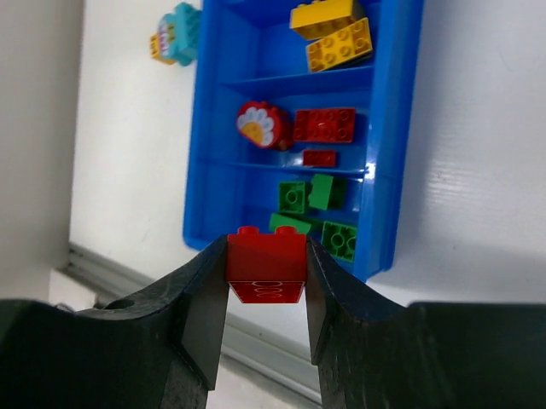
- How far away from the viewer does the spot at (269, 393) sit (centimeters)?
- It's 38.4 cm away.
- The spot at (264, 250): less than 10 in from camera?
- yes
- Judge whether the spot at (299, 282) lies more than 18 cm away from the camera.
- no
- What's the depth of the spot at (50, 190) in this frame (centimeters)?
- It's about 69.2 cm away.
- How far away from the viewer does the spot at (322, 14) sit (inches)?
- I'd estimate 12.1 in.
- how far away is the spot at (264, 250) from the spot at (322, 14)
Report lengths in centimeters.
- My estimate is 26.6 cm.
